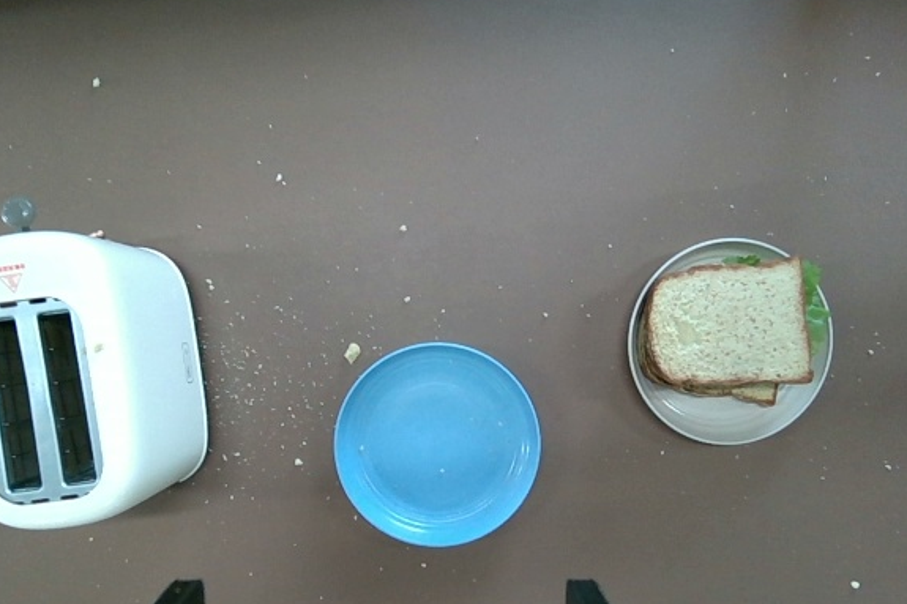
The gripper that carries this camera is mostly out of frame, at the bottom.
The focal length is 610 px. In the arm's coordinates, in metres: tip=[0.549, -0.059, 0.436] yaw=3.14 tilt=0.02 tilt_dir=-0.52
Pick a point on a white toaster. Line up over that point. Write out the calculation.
White toaster: at (71, 354)
Going straight down, the gripper lands at: (422, 389)
Gap right in the picture ≈ -0.266 m
Gap up in the picture ≈ 0.050 m
Picture right, in the arm's axes = (cos(yaw), sin(yaw)) = (cos(3.14), sin(3.14)) = (-1.000, 0.002)
Picture up, in the arm's axes = (-sin(yaw), cos(yaw)) = (-0.002, -1.000)
Move = gap right × picture right + gap up × picture up = -0.266 × (-1.000, 0.002) + 0.050 × (-0.002, -1.000) = (0.266, -0.051) m
Target = tip + move = (0.549, -0.059) + (0.266, -0.051) = (0.815, -0.110) m
Length of the move = √(0.266² + (-0.051)²) = 0.271 m
Lined up before the move (within 0.02 m)? 0.271 ≥ 0.02, so no
